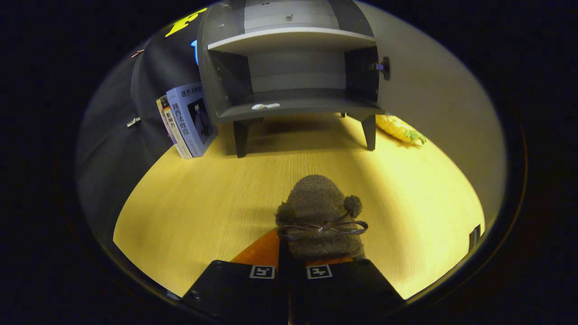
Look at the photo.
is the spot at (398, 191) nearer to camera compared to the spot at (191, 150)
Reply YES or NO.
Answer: YES
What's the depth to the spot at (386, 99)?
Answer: 20.6 centimetres
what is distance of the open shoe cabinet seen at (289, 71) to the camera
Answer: 41.0 centimetres
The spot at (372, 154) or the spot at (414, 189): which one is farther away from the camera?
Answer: the spot at (372, 154)
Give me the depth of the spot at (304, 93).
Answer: 36.3 centimetres
